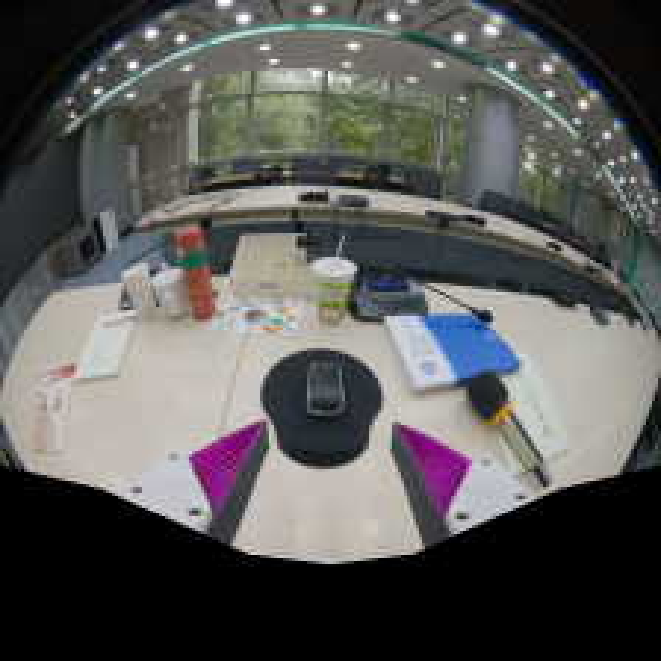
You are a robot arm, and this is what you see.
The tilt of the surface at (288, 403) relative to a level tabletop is 2°.
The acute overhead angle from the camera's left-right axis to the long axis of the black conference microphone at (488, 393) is 51°.
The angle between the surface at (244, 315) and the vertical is 88°.
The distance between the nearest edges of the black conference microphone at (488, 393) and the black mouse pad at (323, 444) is 0.147 m.
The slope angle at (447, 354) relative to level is 4°.
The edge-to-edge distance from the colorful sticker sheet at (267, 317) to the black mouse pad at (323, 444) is 0.072 m.
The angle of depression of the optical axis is 40°.
